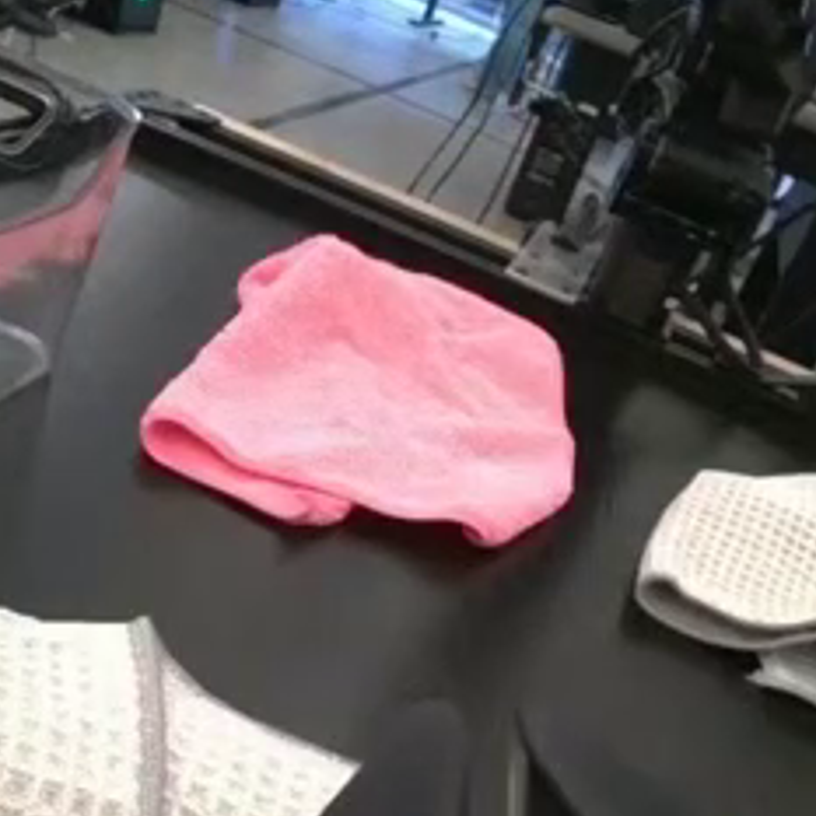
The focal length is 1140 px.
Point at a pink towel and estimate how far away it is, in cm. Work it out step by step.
Pixel: (365, 397)
Opposite edges: (212, 341), (570, 484)
Apparent span = √((570 - 212)² + (484 - 341)²) = 386 px
Physical span ≈ 17.3 cm
Depth = focal length × physical span / apparent span = 1140 × 17.3 / 386 = 51.1 cm
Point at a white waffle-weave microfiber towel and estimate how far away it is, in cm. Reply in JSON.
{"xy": [803, 572], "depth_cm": 45.3}
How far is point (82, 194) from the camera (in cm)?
40.9
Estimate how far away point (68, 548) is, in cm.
36.9
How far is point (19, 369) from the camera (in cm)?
43.8
